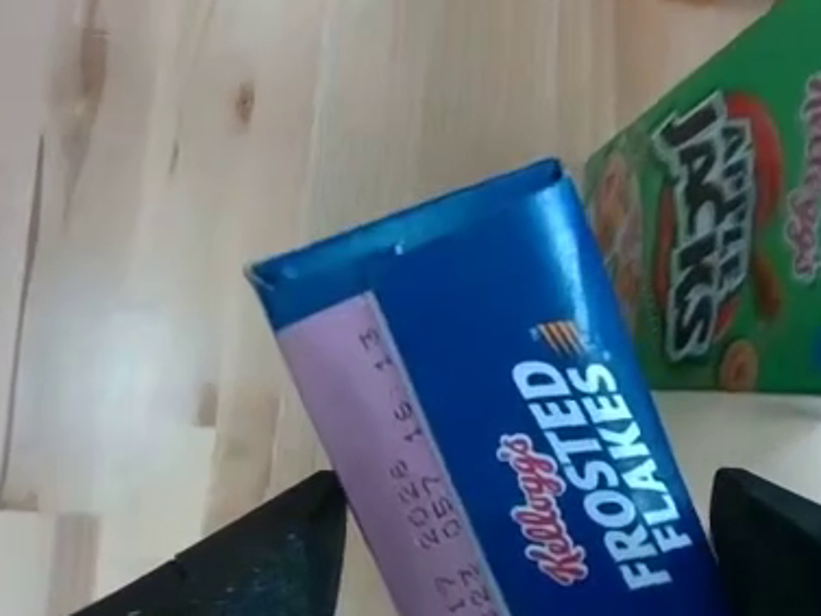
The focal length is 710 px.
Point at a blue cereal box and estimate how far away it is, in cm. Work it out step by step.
Position in the image: (451, 334)
Edges: (384, 577), (674, 464)
Size in the image = sqrt((674 - 384)^2 + (577 - 464)^2) = 311 px
True size: about 3.7 cm
Distance from the camera = focal length * true size / size in the image = 710 * 3.7 / 311 = 8.4 cm
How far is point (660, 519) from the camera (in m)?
0.085
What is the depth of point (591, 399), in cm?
8.2
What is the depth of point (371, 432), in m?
0.080
